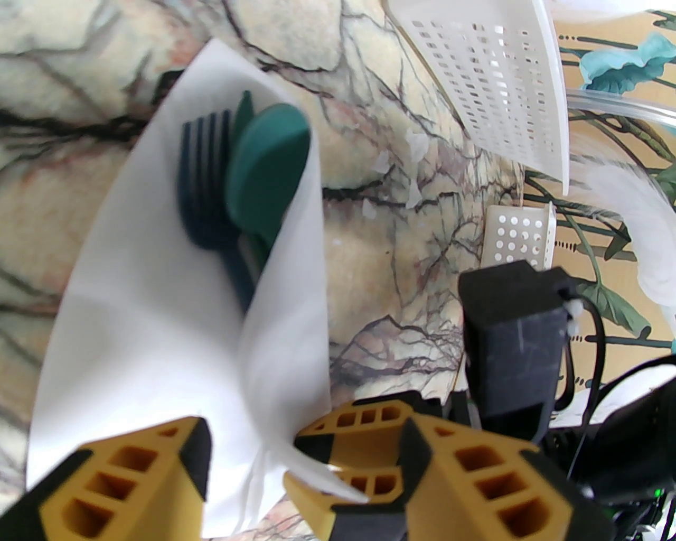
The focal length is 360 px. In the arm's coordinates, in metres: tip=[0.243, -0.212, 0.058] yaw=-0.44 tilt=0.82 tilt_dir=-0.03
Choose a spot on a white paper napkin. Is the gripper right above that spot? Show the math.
White paper napkin: pixel (158, 339)
Going straight down, the gripper lands at: (194, 362)
Offset right in the image ≈ -0.014 m
Offset up in the image ≈ 0.013 m
Image right, in the arm's axes = (cos(yaw), sin(yaw)) = (cos(-0.44), sin(-0.44)) = (0.905, -0.426)
Image up, in the arm's axes = (-sin(yaw), cos(yaw)) = (0.426, 0.905)
Move = offset right × image right + offset up × image up = -0.014 × (0.905, -0.426) + 0.013 × (0.426, 0.905) = (-0.007, 0.018) m
Target = tip + move = (0.243, -0.212) + (-0.007, 0.018) = (0.236, -0.194) m
Distance to move = √((-0.007)² + 0.018²) = 0.019 m
Lined up (within 0.02 m)? 0.019 < 0.02, so yes
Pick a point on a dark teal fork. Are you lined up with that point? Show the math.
Dark teal fork: pixel (204, 179)
Going straight down, the gripper lands at: (194, 362)
Offset right in the image ≈ 0.007 m
Offset up in the image ≈ 0.067 m
Image right, in the arm's axes = (cos(yaw), sin(yaw)) = (cos(-0.44), sin(-0.44)) = (0.905, -0.426)
Image up, in the arm's axes = (-sin(yaw), cos(yaw)) = (0.426, 0.905)
Move = offset right × image right + offset up × image up = 0.007 × (0.905, -0.426) + 0.067 × (0.426, 0.905) = (0.035, 0.058) m
Target = tip + move = (0.243, -0.212) + (0.035, 0.058) = (0.278, -0.154) m
Distance to move = √(0.035² + 0.058²) = 0.068 m
Lined up (within 0.02 m)? 0.068 ≥ 0.02, so no
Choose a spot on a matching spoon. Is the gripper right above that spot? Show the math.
Matching spoon: pixel (266, 172)
Going straight down, the gripper lands at: (194, 362)
Offset right in the image ≈ 0.024 m
Offset up in the image ≈ 0.070 m
Image right, in the arm's axes = (cos(yaw), sin(yaw)) = (cos(-0.44), sin(-0.44)) = (0.905, -0.426)
Image up, in the arm's axes = (-sin(yaw), cos(yaw)) = (0.426, 0.905)
Move = offset right × image right + offset up × image up = 0.024 × (0.905, -0.426) + 0.070 × (0.426, 0.905) = (0.052, 0.053) m
Target = tip + move = (0.243, -0.212) + (0.052, 0.053) = (0.295, -0.159) m
Distance to move = √(0.052² + 0.053²) = 0.074 m
Lined up (within 0.02 m)? 0.074 ≥ 0.02, so no
